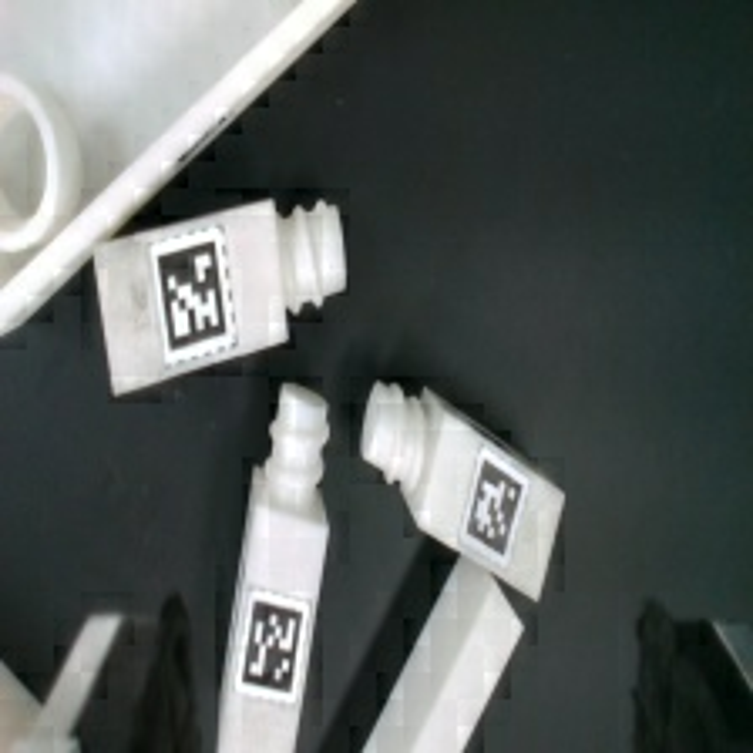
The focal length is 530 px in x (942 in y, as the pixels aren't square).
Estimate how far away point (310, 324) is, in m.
0.23
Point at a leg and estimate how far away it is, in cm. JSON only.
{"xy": [284, 589], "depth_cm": 21.2}
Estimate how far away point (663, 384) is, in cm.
28.2
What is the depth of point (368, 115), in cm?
23.0
